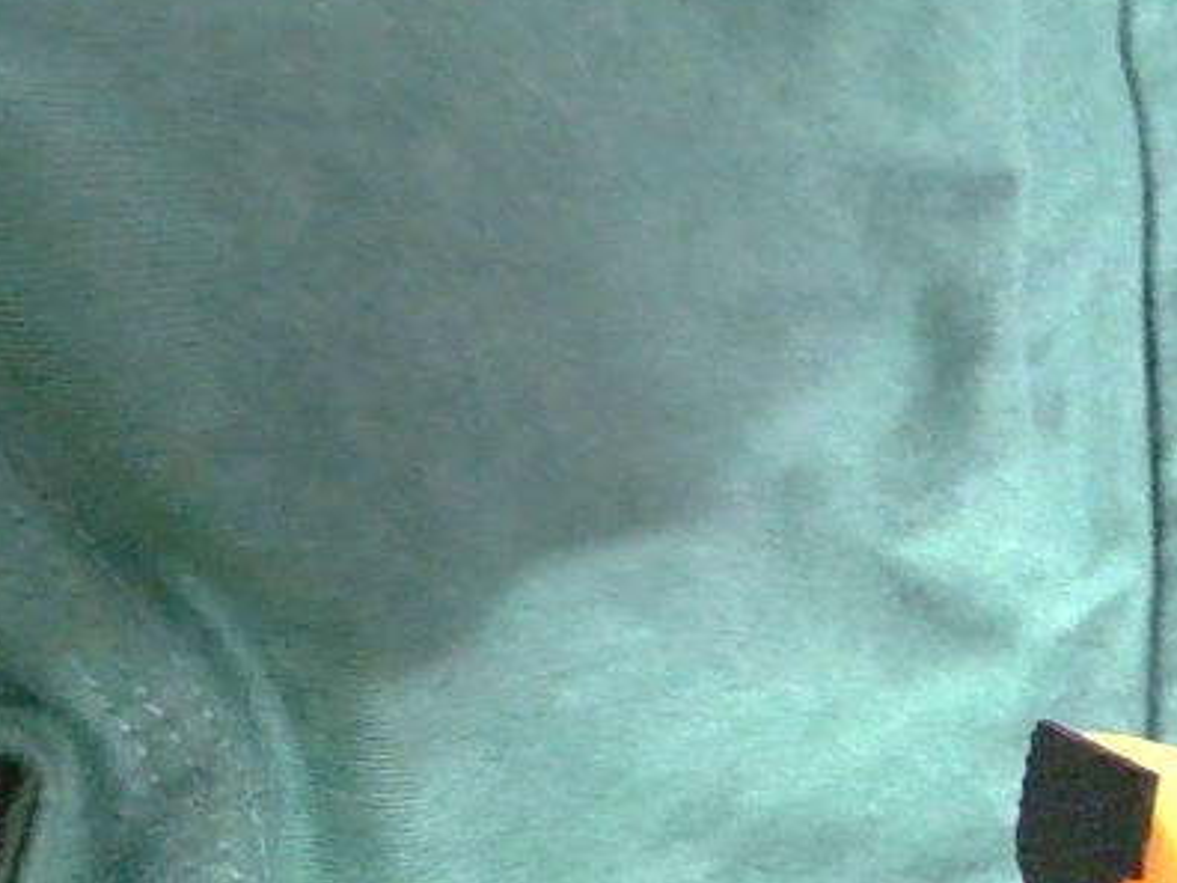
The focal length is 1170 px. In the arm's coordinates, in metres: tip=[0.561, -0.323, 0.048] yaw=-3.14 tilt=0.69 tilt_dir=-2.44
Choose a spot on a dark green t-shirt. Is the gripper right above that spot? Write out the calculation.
Dark green t-shirt: pixel (441, 245)
Where the gripper would land: (425, 738)
Offset right in the image ≈ 0.002 m
Offset up in the image ≈ 0.045 m
Image right, in the arm's axes = (cos(yaw), sin(yaw)) = (cos(-3.14), sin(-3.14)) = (-1.000, -0.002)
Image up, in the arm's axes = (-sin(yaw), cos(yaw)) = (0.002, -1.000)
Move = offset right × image right + offset up × image up = 0.002 × (-1.000, -0.002) + 0.045 × (0.002, -1.000) = (-0.002, -0.045) m
Goal = tip + move = (0.561, -0.323) + (-0.002, -0.045) = (0.559, -0.368) m
Distance to move = √((-0.002)² + (-0.045)²) = 0.045 m
Lined up (within 0.02 m)? 0.045 ≥ 0.02, so no
